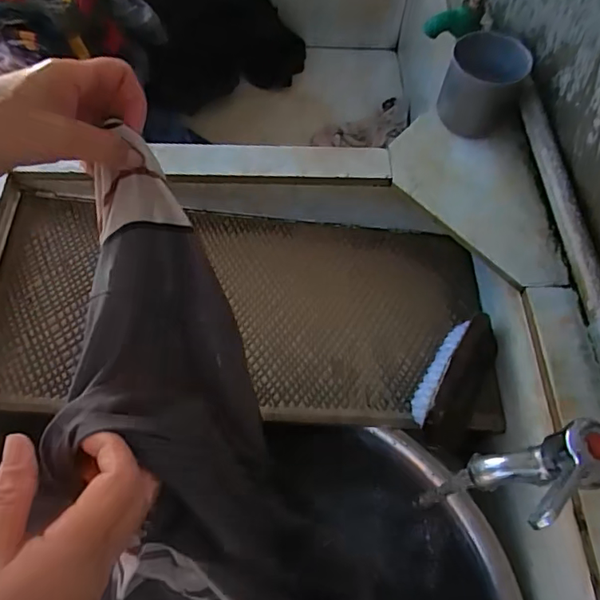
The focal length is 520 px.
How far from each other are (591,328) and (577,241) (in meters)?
0.075

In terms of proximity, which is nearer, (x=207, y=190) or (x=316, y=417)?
(x=316, y=417)

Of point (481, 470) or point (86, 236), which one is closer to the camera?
point (481, 470)

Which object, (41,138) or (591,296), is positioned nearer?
(41,138)

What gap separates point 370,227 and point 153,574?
0.364 meters

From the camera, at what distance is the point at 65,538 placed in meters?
0.246

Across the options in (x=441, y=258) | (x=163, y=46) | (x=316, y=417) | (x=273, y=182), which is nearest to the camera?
(x=316, y=417)

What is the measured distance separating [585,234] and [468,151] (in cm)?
14.7

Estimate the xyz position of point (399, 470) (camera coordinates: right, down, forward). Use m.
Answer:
(0.087, 0.150, 0.460)

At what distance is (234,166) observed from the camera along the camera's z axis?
479 millimetres

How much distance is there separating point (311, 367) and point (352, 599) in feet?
0.604

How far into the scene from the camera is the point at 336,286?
506mm

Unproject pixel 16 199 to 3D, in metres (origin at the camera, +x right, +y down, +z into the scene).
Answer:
(-0.263, -0.094, 0.485)

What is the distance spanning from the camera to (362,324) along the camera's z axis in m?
0.490

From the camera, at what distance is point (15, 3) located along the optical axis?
48.2 centimetres

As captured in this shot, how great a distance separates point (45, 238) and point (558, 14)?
491 millimetres

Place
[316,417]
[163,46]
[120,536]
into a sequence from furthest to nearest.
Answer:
[163,46], [316,417], [120,536]

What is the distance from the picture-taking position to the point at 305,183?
48.9 cm

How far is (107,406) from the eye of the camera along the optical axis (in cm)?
29.9

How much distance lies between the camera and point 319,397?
0.450m

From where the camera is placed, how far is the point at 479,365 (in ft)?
1.554

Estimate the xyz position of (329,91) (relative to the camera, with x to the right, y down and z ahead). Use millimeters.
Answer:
(46, -322, 808)

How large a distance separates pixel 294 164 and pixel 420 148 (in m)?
0.121
